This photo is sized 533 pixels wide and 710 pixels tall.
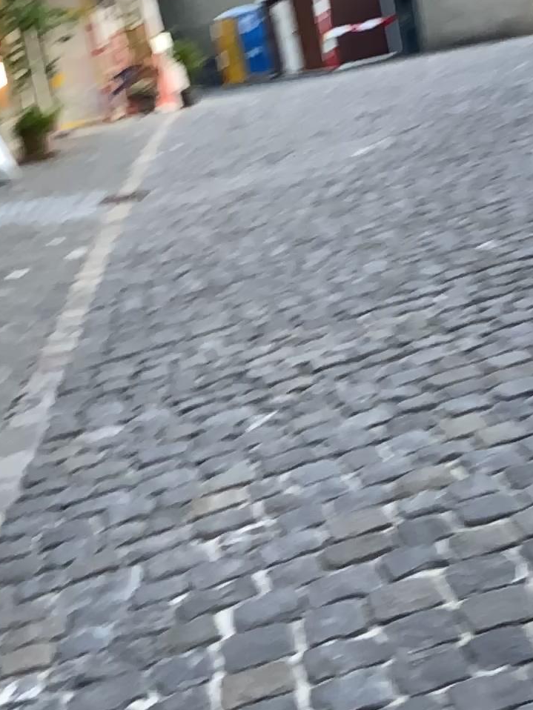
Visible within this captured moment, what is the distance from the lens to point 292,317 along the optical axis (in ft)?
14.9

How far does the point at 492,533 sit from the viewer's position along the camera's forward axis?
2.60 metres

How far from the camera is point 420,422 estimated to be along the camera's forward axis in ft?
10.7

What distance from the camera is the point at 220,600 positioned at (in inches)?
103

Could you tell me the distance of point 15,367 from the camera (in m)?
4.73

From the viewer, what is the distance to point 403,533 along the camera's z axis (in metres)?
2.70

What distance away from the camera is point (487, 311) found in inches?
159

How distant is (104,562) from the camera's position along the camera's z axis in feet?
9.67

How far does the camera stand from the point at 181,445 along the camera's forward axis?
11.6 feet
